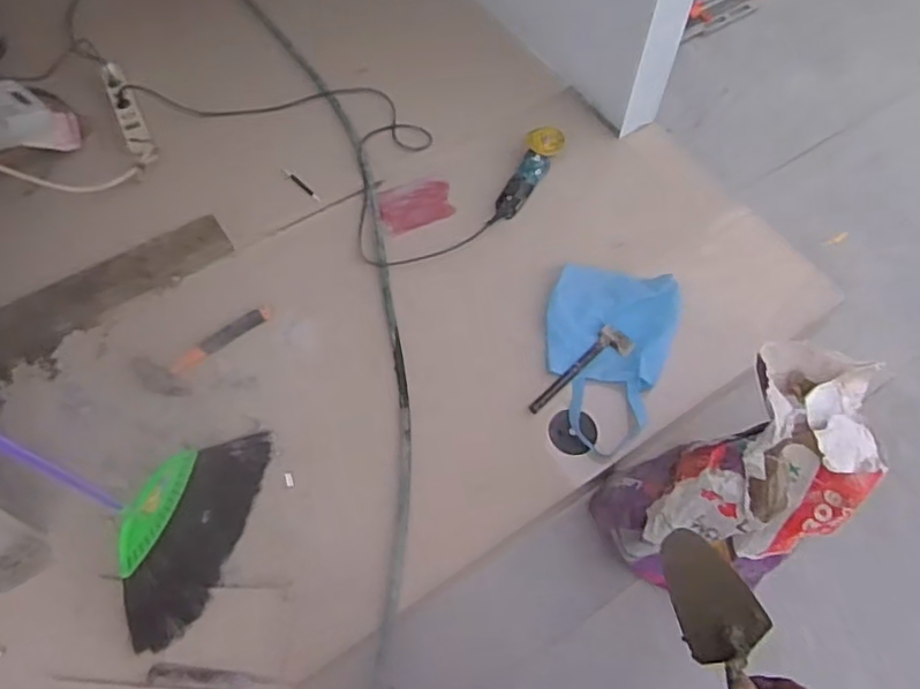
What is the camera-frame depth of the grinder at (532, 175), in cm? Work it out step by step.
Opposite edges: (553, 127), (494, 222)
Physical size parallel to the image plane ≈ 26.9 cm
Size in pixels = √((553 − 494)² + (222 − 127)²) = 112 px
Focal length ≈ 700 px
Depth = focal length × physical size / size in pixels = 700 × 26.9 / 112 = 168.1 cm
